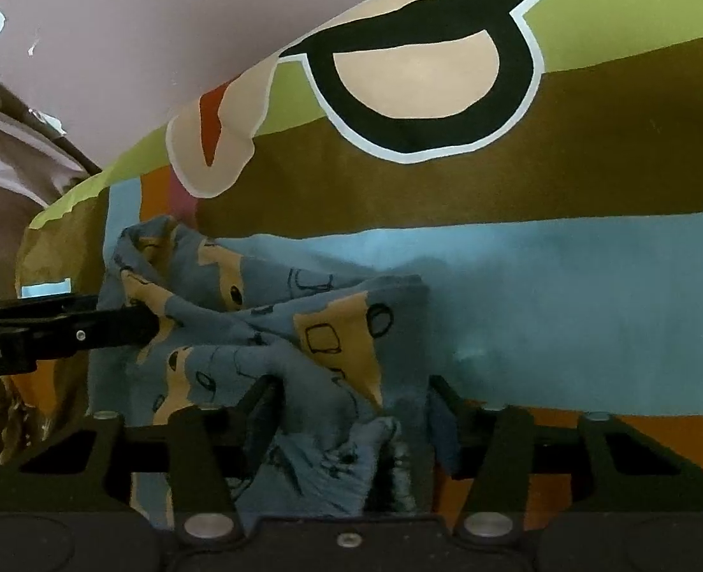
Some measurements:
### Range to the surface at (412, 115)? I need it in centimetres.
Roughly 20.5 centimetres.

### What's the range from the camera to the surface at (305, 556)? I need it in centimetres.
Roughly 5.1 centimetres.

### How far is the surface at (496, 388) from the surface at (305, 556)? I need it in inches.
Roughly 4.5 inches.

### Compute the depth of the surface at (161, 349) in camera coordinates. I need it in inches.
Roughly 8.3 inches.

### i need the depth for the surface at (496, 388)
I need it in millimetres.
Roughly 152 millimetres.

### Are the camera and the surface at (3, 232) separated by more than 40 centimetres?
Yes.

